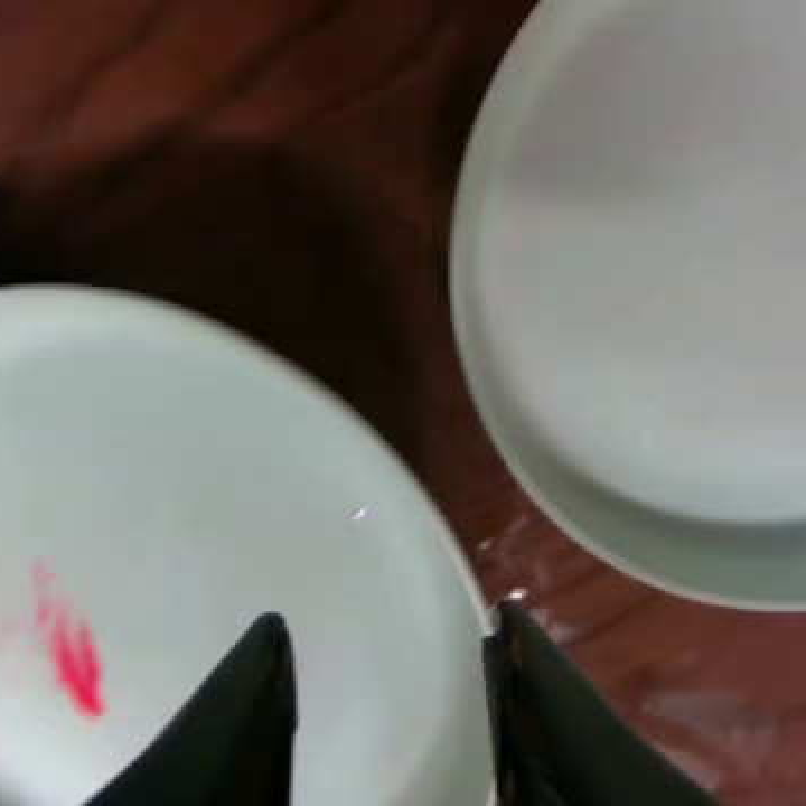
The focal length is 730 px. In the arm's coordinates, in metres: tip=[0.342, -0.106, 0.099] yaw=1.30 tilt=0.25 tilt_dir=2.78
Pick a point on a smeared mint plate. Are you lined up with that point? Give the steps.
Smeared mint plate: pixel (110, 558)
Going straight down, the gripper lands at: (364, 456)
Gap right in the image ≈ -0.069 m
Gap up in the image ≈ -0.028 m
Image right, in the arm's axes = (cos(yaw), sin(yaw)) = (cos(1.30), sin(1.30)) = (0.267, 0.964)
Image up, in the arm's axes = (-sin(yaw), cos(yaw)) = (-0.964, 0.267)
Move = gap right × image right + gap up × image up = -0.069 × (0.267, 0.964) + (-0.028) × (-0.964, 0.267) = (0.009, -0.074) m
Target = tip + move = (0.342, -0.106) + (0.009, -0.074) = (0.351, -0.180) m
Length of the move = √(0.009² + (-0.074)²) = 0.075 m
Lined up (within 0.02 m)? 0.075 ≥ 0.02, so no
